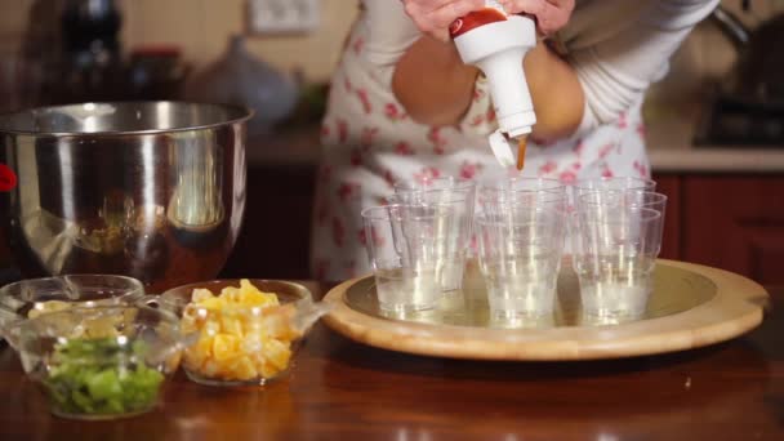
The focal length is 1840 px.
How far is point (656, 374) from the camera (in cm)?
154.1
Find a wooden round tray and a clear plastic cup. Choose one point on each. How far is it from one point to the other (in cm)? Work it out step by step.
Wooden round tray: at (564, 337), depth ~ 152.7 cm
Clear plastic cup: at (521, 258), depth ~ 161.9 cm
Difference across the image ~ 7.0 cm
Depth difference = 161.9 - 152.7 = 9.2 cm
Total distance = sqrt(difference across the image**2 + depth difference**2) = sqrt(7.0**2 + 9.2**2) = 11.6 cm
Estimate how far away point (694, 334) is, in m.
1.539
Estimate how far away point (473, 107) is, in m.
2.081
